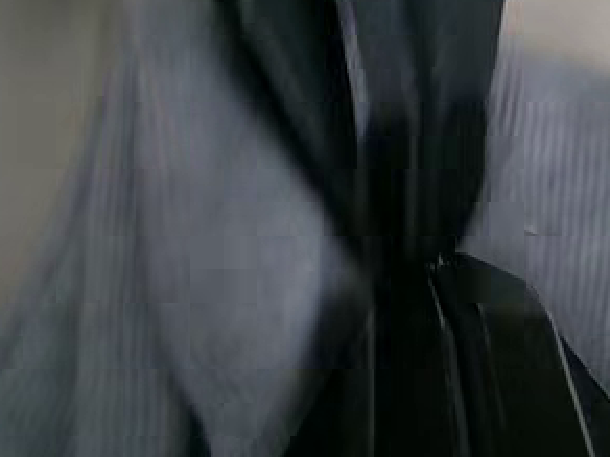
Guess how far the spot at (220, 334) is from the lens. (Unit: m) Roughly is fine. 0.09 meters
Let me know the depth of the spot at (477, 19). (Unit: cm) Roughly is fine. 8 centimeters
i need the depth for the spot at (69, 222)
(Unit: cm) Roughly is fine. 10 centimeters
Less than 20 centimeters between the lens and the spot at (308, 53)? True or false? true
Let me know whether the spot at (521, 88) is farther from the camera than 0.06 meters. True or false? true
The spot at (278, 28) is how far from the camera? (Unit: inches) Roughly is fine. 3 inches
